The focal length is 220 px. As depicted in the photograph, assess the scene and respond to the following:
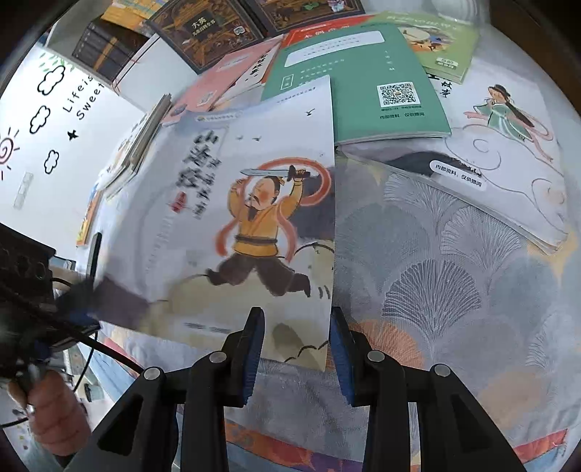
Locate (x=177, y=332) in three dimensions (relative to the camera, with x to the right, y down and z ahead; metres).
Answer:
(-0.092, 0.059, 0.155)

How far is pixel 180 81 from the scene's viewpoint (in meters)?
0.427

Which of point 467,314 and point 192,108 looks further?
point 192,108

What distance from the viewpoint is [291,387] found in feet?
0.398

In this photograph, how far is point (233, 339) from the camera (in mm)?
89

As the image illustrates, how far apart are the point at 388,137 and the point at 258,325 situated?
5.43 inches

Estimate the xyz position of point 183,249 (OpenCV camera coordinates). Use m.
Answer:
(-0.090, -0.007, 0.169)

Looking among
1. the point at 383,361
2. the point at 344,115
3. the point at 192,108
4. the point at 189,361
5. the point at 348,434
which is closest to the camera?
the point at 383,361

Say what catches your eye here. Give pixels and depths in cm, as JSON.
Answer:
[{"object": "warrior book", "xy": [254, 203], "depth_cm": 15.5}, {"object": "fan-patterned cloth", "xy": [454, 291], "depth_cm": 9.5}, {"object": "green book", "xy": [363, 84], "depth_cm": 13.1}]

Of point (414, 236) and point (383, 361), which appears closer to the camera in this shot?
point (383, 361)

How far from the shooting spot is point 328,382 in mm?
113

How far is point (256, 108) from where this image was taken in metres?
0.191

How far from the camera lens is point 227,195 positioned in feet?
0.550

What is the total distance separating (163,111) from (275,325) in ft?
1.675

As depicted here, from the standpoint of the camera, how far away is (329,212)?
13.5cm

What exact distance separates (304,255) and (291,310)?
3.3cm

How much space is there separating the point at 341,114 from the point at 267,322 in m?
0.152

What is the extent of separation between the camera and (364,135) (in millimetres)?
128
